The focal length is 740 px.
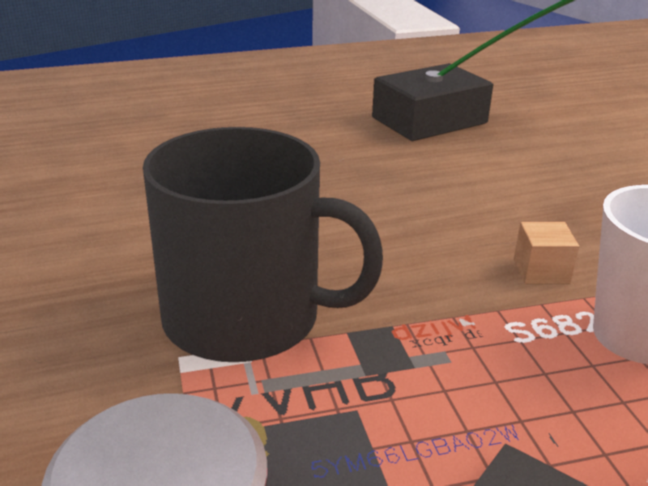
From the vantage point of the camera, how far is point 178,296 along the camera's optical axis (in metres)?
0.374

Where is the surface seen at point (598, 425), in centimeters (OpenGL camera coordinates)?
(13.1, -8.7, -35.3)

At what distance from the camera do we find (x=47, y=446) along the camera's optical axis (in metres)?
0.338

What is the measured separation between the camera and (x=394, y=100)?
0.633 m

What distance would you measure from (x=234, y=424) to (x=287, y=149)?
163 mm

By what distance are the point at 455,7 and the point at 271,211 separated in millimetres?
3913

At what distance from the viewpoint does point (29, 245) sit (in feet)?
1.579

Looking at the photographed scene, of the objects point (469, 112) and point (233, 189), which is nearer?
point (233, 189)

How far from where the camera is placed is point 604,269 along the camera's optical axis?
1.261 ft

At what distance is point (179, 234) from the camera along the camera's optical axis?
352mm

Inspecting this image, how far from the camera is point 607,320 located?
1.290 ft

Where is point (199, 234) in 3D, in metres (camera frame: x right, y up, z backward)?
(-0.058, 0.004, -0.347)

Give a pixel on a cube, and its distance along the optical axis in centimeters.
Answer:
(545, 253), 44.4 centimeters

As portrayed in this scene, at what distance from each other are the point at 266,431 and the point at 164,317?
0.091 metres

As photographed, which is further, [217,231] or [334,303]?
[334,303]

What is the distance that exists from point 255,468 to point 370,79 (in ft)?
1.806

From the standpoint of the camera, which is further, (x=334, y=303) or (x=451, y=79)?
(x=451, y=79)

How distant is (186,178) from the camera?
16.18 inches
